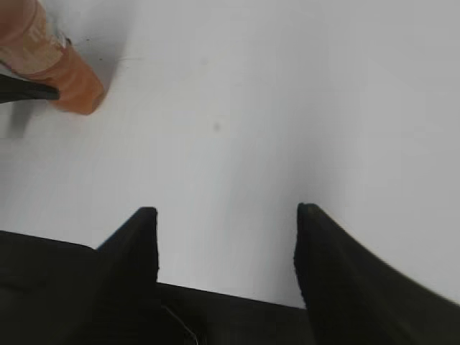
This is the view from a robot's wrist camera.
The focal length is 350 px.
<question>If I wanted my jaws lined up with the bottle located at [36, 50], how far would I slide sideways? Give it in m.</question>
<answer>About 0.158 meters to the left.</answer>
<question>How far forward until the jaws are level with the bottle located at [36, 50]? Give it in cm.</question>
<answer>Roughly 21.7 centimeters ahead of the tips.</answer>
